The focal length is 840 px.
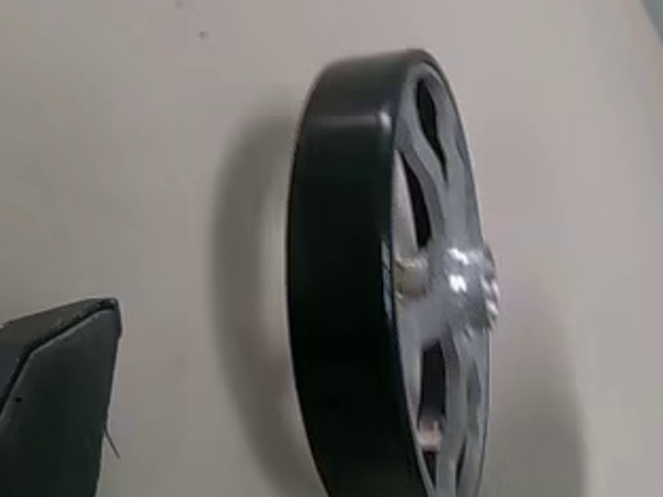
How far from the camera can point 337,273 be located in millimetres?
122

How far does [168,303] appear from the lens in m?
0.12

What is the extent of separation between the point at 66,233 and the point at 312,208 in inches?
1.41

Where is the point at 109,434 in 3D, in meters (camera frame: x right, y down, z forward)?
(-0.028, 0.024, 0.107)

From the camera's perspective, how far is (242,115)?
0.15m

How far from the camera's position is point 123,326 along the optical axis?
11.4cm

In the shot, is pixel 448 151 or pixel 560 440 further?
pixel 560 440

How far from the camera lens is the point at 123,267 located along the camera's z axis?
11.7 centimetres

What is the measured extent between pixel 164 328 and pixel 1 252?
1.09 inches

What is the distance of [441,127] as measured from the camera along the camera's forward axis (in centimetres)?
15.4

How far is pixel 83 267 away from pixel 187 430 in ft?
0.09

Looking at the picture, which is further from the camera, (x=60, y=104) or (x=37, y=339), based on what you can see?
(x=60, y=104)

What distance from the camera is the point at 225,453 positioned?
0.13 metres

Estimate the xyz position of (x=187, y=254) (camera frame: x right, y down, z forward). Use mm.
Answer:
(-22, 1, 129)

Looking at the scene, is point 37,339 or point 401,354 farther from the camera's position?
point 401,354

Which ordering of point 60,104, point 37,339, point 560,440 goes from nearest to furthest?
1. point 37,339
2. point 60,104
3. point 560,440

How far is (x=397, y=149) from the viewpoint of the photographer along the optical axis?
5.12 inches

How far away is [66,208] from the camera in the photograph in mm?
111

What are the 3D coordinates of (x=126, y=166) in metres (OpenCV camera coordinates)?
(-0.030, -0.012, 0.123)

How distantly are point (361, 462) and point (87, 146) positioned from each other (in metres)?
0.06

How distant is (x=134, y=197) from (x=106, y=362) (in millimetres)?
32

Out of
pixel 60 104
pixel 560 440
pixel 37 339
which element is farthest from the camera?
pixel 560 440
